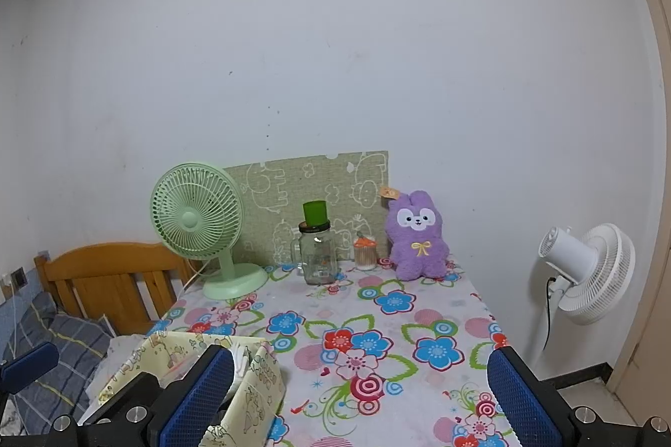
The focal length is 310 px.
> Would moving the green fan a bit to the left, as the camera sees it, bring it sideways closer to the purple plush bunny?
no
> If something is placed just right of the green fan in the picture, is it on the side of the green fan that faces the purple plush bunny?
yes
